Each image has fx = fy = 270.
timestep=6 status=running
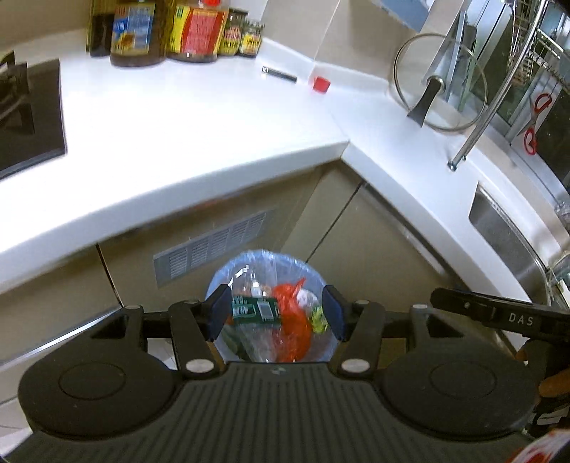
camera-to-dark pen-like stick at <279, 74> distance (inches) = 20.6
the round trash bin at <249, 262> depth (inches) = 19.2
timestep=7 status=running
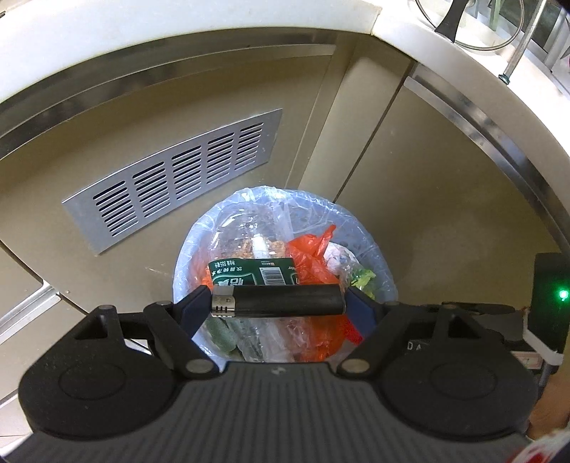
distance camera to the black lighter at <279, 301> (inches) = 5.7
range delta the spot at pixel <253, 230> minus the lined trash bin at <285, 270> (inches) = 2.6
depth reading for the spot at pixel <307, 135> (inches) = 13.8
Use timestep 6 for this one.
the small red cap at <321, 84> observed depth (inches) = 20.9
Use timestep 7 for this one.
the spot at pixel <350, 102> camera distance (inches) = 12.3
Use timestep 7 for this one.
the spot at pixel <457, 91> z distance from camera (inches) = 7.7
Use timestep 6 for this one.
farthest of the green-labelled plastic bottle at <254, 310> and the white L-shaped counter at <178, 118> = green-labelled plastic bottle
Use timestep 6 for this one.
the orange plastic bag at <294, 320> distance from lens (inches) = 17.2
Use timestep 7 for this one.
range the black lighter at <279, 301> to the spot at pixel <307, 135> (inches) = 10.6
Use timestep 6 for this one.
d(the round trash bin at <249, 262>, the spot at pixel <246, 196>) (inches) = 6.4
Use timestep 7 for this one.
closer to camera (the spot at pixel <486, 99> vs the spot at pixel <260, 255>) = spot at pixel <486, 99>
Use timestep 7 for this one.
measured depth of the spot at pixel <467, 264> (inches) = 10.9
